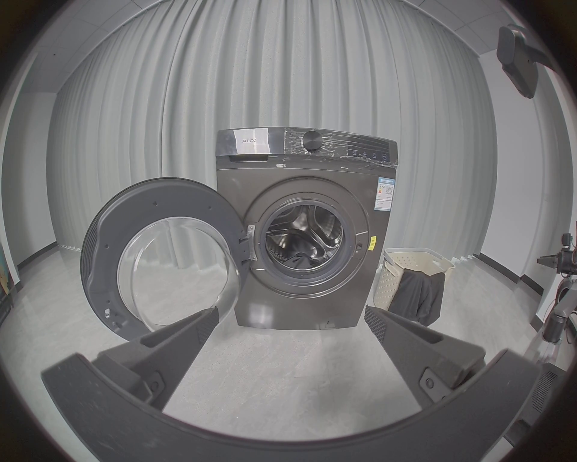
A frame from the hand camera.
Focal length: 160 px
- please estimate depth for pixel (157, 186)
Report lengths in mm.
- ~255 millimeters
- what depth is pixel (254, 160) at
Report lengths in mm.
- ~443 millimeters
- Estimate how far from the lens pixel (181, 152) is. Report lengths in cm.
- ~87.2 centimeters
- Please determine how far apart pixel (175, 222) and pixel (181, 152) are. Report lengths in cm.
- ~90.7 centimeters
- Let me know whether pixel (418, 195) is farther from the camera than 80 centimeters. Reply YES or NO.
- YES
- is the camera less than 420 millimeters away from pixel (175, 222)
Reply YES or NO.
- YES
